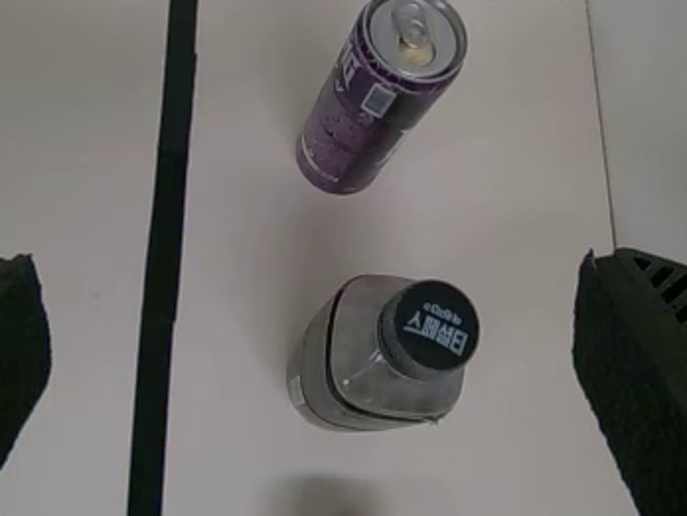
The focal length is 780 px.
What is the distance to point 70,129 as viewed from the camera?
47.2 centimetres

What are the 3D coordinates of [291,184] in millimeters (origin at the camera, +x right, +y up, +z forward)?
(-33, 47, 501)

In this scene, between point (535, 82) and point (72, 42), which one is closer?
point (72, 42)

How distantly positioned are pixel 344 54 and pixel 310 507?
25.2 cm

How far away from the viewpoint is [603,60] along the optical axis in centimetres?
58.9

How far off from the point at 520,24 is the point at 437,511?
36.1 centimetres

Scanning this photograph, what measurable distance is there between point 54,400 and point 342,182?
20.9 centimetres

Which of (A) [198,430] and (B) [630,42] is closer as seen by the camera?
(A) [198,430]

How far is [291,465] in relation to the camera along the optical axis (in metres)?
0.452

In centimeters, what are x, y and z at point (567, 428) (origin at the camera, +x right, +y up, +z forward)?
(14.6, -11.0, 50.4)

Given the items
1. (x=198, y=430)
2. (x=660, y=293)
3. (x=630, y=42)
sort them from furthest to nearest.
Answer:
(x=630, y=42) > (x=198, y=430) > (x=660, y=293)

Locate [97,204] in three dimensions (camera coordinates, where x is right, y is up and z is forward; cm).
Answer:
(-14.6, 3.2, 46.4)

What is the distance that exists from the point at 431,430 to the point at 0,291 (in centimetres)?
40.9

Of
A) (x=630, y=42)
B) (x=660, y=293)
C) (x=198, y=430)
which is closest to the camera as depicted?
(x=660, y=293)

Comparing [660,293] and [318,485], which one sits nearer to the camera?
[660,293]

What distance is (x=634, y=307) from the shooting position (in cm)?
9.5

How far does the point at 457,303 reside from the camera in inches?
12.79

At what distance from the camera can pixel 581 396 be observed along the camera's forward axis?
511mm

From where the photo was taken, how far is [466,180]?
53.6 centimetres

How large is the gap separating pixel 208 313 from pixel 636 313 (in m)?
0.388

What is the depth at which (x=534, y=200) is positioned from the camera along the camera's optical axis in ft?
1.794

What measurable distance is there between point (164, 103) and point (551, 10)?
12.38 inches

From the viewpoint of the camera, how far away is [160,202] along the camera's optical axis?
47.5 cm
